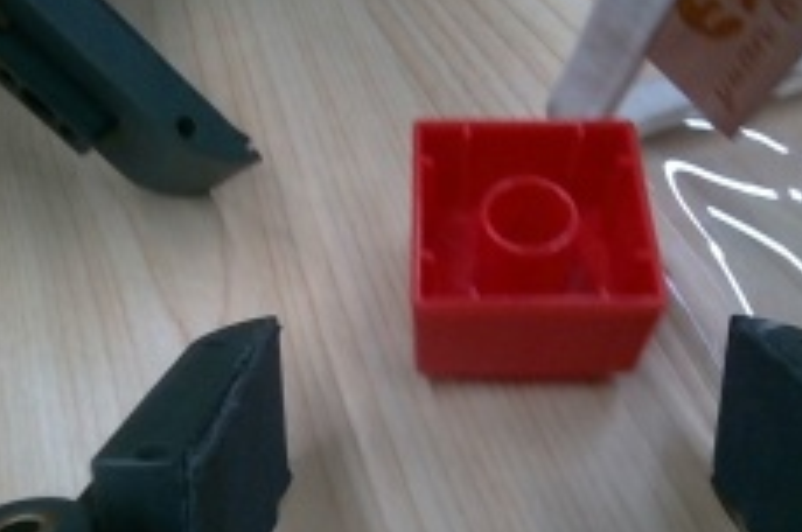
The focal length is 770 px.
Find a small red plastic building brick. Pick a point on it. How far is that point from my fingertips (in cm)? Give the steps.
Where the fingertips would meet: pixel (497, 359), depth ≈ 11.2 cm
Small red plastic building brick: pixel (537, 278), depth ≈ 10.1 cm
Ahead = object depth − fingertip depth = 10.1 − 11.2 = -1.1 cm
Right of the fingertips ≈ 0.4 cm
Down from the fingertips ≈ -1.1 cm
Straight-line distance = √(ahead² + right² + down²) = √((-1.1)² + 0.4² + (-1.1)²) = 1.6 cm
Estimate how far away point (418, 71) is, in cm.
14.8
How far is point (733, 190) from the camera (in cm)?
13.0
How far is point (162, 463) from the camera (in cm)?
6.0
